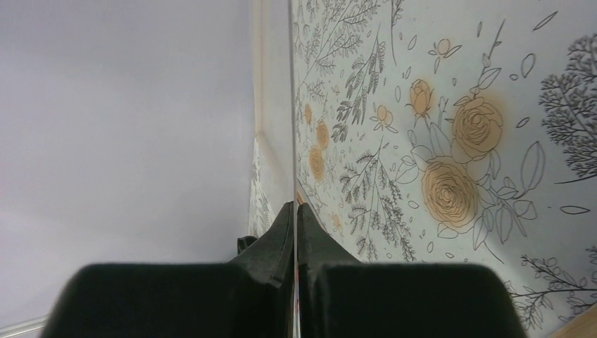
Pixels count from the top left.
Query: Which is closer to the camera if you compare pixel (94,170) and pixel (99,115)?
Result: Pixel (99,115) is nearer.
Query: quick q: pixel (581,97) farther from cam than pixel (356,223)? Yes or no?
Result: No
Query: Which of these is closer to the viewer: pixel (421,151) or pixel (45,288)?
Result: Pixel (421,151) is the nearer one.
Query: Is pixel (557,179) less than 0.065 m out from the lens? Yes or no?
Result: No
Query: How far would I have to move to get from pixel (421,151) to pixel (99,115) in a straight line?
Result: Straight line: 0.484 m.
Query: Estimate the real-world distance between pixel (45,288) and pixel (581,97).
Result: Estimated: 1.085 m.
